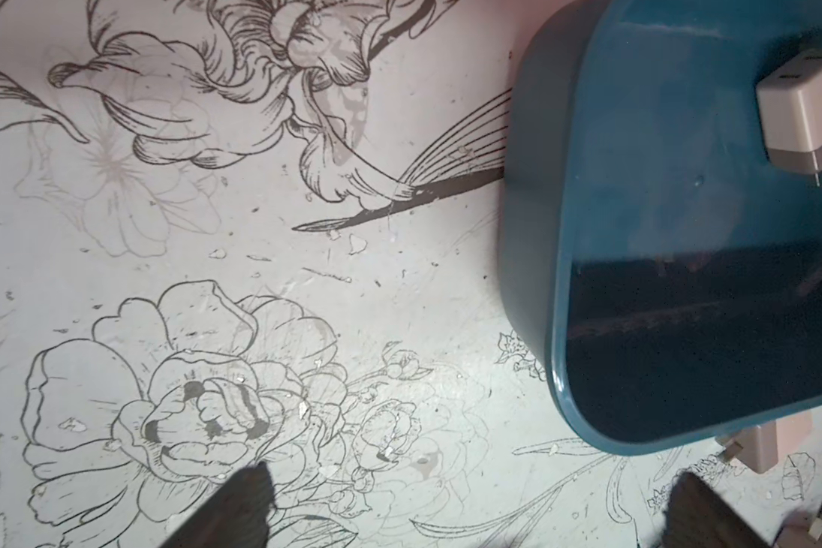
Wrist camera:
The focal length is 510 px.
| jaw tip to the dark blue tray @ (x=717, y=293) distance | 0.219 m |
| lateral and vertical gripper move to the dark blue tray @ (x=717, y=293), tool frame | 0.131 m to the right / 0.069 m down |
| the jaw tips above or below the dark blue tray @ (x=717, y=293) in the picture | below |
